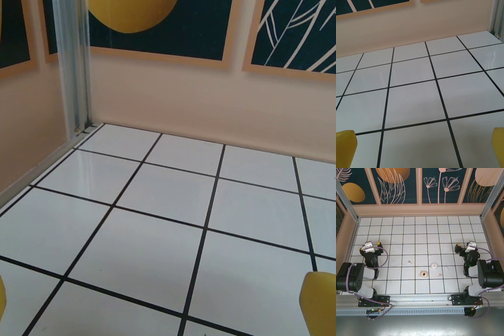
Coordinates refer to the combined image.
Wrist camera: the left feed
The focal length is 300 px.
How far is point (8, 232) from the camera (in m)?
0.280
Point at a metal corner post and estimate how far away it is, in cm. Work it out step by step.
Pixel: (74, 62)
Opposite edges: (59, 68), (89, 64)
Apparent size = √((89 - 59)² + (68 - 64)²) = 30 px
Actual size ≈ 5.1 cm
Distance from the camera = focal length · actual size / apparent size = 300 · 5.1 / 30 = 51.0 cm
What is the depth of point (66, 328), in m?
0.205
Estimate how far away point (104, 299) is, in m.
0.225
